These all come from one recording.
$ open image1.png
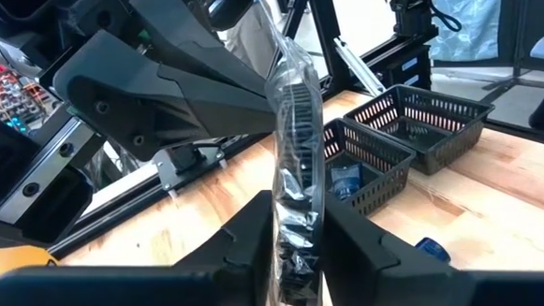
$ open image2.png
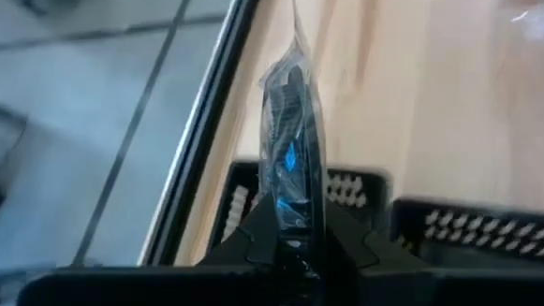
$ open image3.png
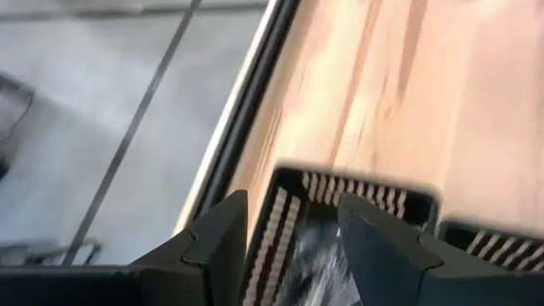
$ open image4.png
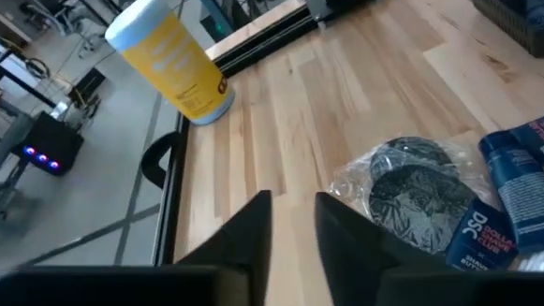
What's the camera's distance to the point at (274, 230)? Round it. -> around 0.36 metres
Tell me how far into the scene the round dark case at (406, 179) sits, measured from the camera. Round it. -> around 0.29 metres
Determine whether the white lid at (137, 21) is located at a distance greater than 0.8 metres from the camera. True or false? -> false
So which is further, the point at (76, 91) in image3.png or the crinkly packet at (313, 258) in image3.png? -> the point at (76, 91) in image3.png
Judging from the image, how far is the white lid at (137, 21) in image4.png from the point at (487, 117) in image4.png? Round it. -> around 0.46 metres
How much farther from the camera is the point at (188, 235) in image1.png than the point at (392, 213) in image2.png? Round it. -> 0.29 metres
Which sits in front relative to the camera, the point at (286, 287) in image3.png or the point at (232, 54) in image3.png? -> the point at (286, 287) in image3.png
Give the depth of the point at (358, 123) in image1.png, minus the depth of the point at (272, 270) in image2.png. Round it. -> 0.37 metres
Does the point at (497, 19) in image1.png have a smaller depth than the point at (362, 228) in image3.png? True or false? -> false
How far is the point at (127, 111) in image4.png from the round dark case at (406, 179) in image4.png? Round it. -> around 3.49 metres
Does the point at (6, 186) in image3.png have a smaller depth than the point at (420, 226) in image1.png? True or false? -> false
